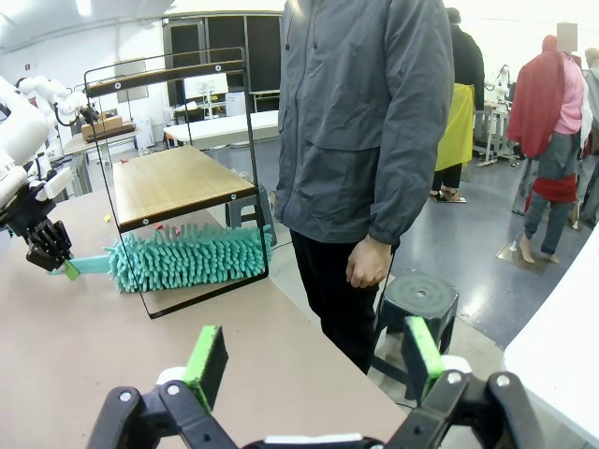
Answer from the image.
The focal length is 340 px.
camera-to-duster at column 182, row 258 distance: 54.2 centimeters
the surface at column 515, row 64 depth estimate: 449.5 centimeters
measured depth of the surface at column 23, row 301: 50.0 centimeters
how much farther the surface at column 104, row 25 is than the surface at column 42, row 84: 296.3 centimeters
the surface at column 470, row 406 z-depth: 8.5 centimeters
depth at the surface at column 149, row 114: 594.2 centimeters
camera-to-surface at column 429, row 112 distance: 50.1 centimeters
